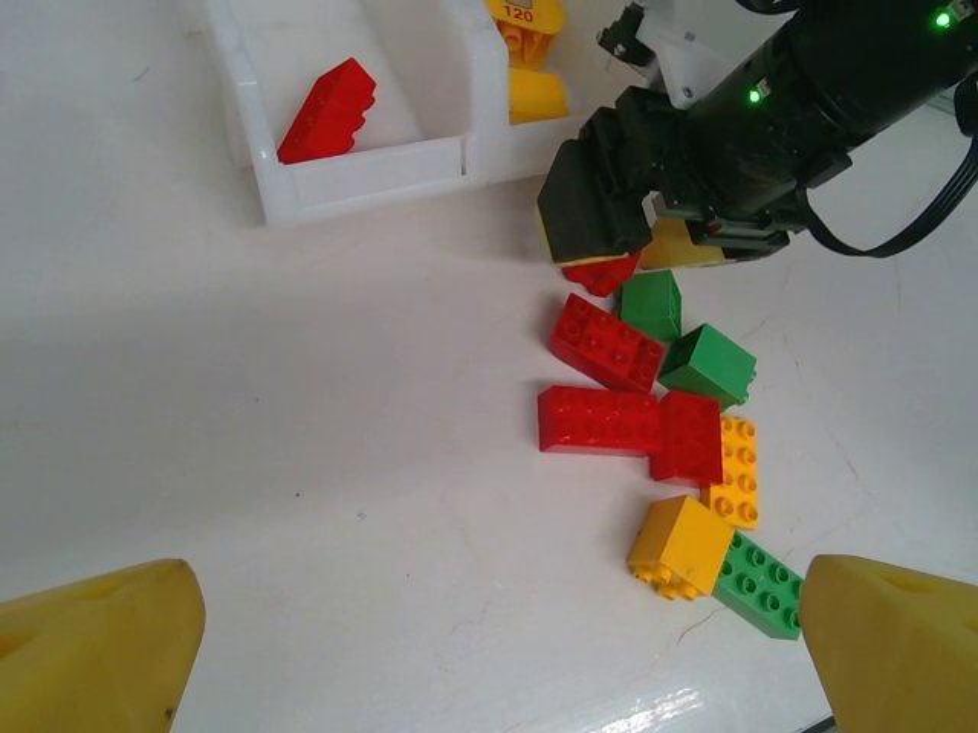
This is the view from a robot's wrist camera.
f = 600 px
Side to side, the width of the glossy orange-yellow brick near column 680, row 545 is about 41 millimetres.
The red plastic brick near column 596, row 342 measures 35 millimetres across.
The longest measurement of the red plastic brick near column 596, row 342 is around 62 millimetres.
